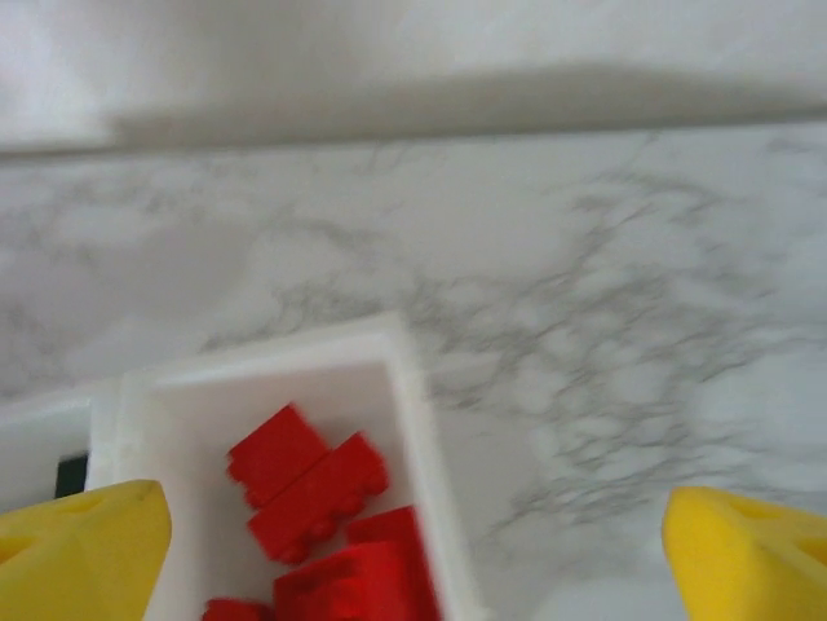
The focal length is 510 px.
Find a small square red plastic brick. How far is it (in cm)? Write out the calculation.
Pixel: (357, 585)
Opposite edges: (274, 582), (403, 582)
Size in pixels = 403 − 274 = 129 px
Physical size ≈ 5.5 cm
Distance = focal length × physical size ÷ size in pixels = 510 × 5.5 ÷ 129 = 21.7 cm
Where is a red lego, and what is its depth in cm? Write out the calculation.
Pixel: (300, 518)
Opposite edges: (264, 549), (377, 453)
Size in pixels = √((377 − 264)² + (549 − 453)²) = 148 px
Physical size ≈ 6.3 cm
Distance = focal length × physical size ÷ size in pixels = 510 × 6.3 ÷ 148 = 21.7 cm
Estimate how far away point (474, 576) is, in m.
0.234
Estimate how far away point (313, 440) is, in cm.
23.5
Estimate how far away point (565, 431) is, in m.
0.265
